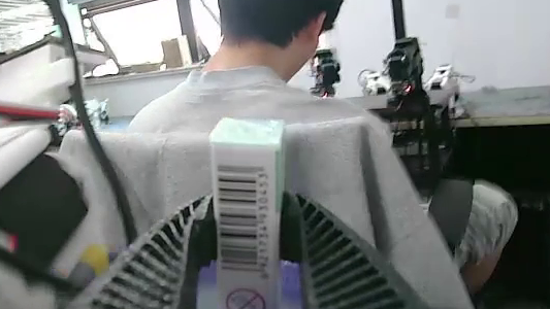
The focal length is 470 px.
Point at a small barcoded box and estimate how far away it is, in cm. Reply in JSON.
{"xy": [249, 161], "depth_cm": 11.7}
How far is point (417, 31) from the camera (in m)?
1.49
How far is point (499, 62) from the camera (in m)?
1.39
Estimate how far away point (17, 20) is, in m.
2.10
